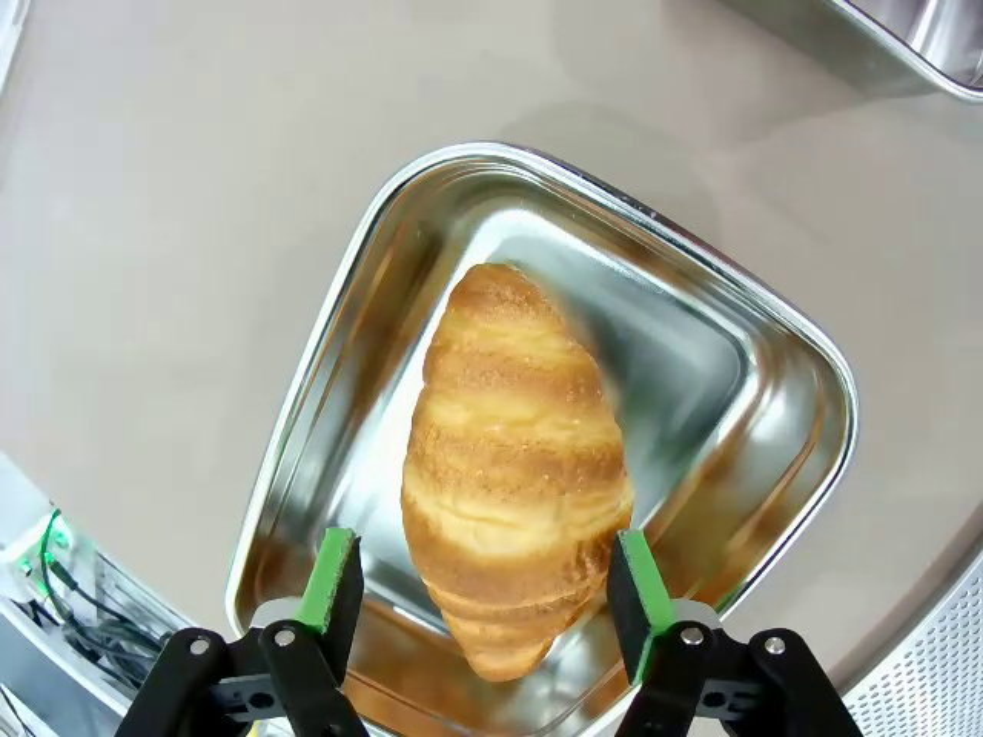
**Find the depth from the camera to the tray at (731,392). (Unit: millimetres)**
165 millimeters.

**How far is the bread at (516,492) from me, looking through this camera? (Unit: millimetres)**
141 millimeters.

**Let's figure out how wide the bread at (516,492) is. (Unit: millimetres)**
66 millimeters.

